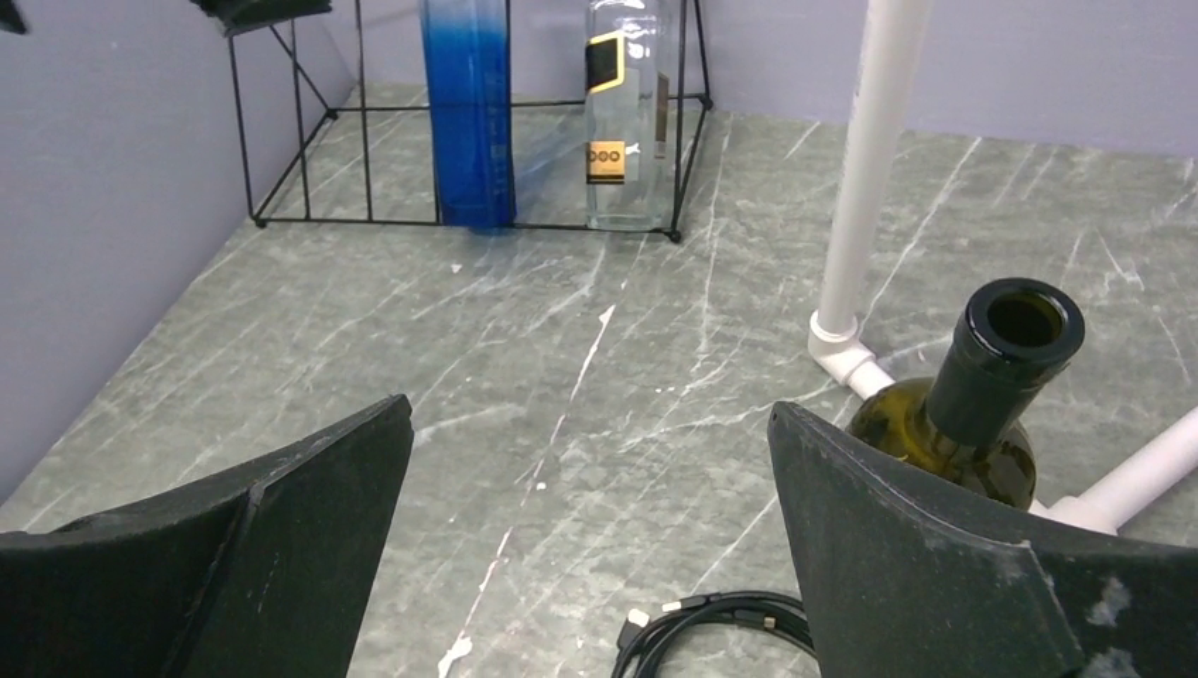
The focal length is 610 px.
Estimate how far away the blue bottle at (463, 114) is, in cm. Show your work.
True size ≈ 7.4 cm
Edge pixels: (431, 117), (509, 111)
Size in pixels = sqrt((509 - 431)^2 + (117 - 111)^2) = 78 px
Depth = focal length * true size / size in pixels = 610 * 7.4 / 78 = 57.9 cm
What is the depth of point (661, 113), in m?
0.53
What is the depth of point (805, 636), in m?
0.39
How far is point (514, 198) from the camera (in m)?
0.63
